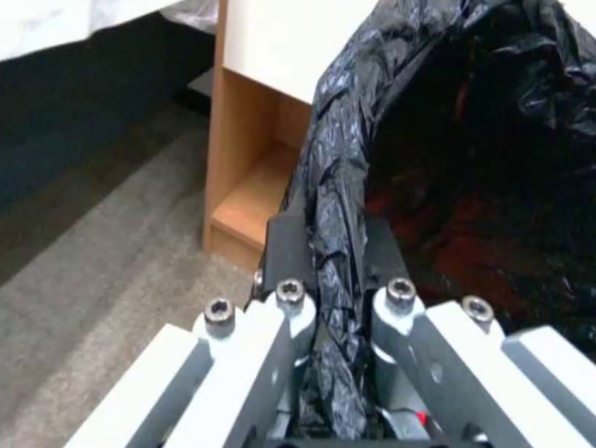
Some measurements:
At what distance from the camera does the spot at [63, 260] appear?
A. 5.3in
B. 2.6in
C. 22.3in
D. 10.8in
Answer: C.
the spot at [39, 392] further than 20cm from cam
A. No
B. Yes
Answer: B.
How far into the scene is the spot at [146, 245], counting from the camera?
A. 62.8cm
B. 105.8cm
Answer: A.
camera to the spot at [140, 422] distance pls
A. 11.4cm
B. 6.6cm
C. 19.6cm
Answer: B.
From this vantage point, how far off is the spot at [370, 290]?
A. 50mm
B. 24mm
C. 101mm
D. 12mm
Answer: C.
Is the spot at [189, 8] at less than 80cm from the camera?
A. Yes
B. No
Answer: A.
